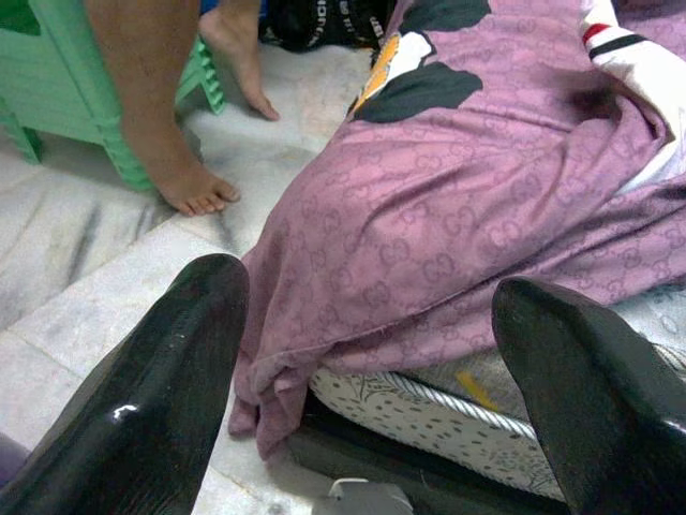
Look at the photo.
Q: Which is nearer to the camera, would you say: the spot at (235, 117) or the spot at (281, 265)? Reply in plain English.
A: The nearer one is the spot at (281, 265).
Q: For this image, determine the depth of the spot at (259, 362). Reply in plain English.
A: Estimated at 315 millimeters.
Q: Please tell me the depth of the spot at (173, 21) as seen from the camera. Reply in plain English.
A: The depth is 512 millimeters.
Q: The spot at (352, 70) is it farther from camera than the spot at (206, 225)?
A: yes
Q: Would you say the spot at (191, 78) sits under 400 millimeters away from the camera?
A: no
